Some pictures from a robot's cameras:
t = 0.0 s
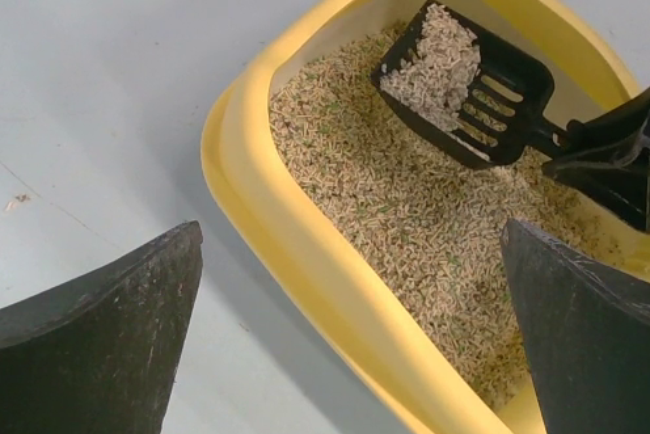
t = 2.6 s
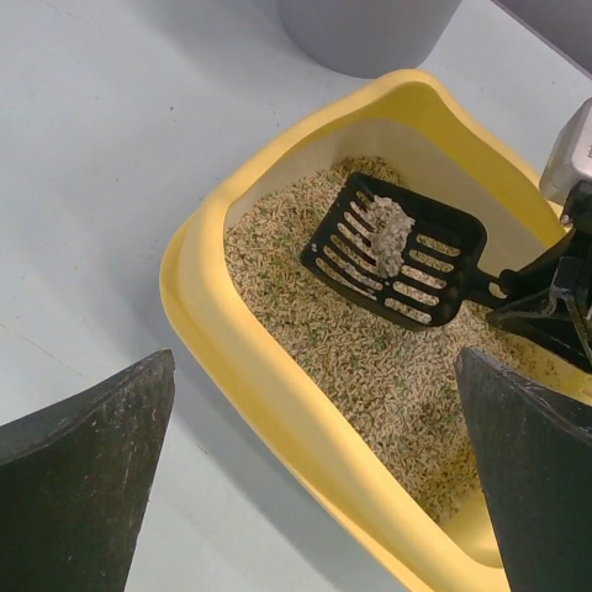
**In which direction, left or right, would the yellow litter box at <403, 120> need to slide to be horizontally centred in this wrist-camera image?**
Left

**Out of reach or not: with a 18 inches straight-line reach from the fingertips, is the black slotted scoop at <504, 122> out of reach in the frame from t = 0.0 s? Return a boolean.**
False

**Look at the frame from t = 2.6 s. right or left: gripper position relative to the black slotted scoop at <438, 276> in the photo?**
Left

